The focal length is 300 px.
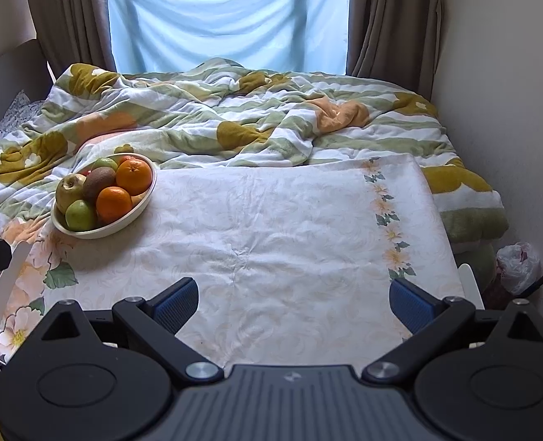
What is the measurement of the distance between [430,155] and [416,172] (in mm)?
442

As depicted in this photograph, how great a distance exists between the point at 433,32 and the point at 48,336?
1.544 meters

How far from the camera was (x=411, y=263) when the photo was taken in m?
0.369

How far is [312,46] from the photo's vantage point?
141.6 cm

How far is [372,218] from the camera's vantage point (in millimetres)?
429

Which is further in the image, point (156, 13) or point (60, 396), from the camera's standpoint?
point (156, 13)

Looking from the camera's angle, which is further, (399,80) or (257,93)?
(399,80)

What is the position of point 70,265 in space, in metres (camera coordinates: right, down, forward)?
(-0.294, 0.068, 0.378)

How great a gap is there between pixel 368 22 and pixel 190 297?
1497mm

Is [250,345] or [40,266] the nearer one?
[250,345]

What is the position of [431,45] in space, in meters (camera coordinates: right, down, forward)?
(0.727, -0.801, 1.110)

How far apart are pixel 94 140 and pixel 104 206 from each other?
2.137ft

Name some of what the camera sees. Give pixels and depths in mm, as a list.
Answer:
- bowl (121, 224): 404 mm

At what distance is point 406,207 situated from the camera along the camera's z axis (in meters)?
0.439

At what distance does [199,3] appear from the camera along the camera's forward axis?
4.094ft

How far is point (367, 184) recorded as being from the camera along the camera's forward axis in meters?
0.479

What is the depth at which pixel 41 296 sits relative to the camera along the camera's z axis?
0.339 meters

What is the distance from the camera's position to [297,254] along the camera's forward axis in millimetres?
391
